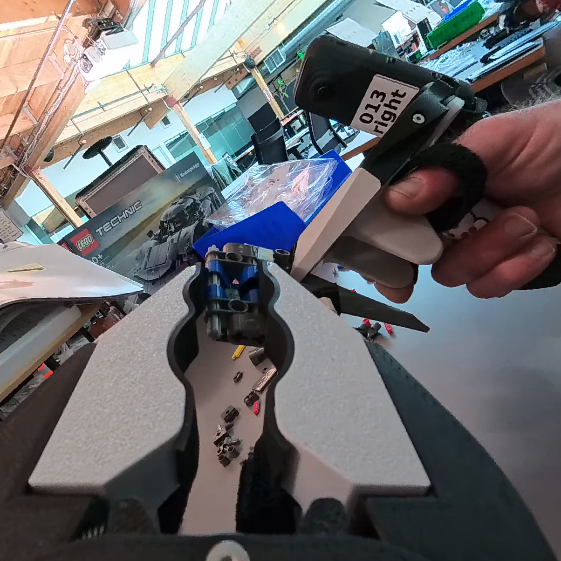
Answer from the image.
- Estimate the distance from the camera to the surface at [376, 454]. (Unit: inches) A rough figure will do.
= 3
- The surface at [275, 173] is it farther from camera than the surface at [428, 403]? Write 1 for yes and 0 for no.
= 1
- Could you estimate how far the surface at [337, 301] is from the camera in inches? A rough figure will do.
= 7
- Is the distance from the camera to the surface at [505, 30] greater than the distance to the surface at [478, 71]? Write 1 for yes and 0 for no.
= 1
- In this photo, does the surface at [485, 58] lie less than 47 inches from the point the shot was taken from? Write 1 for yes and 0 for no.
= 0
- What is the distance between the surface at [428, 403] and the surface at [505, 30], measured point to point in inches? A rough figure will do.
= 92
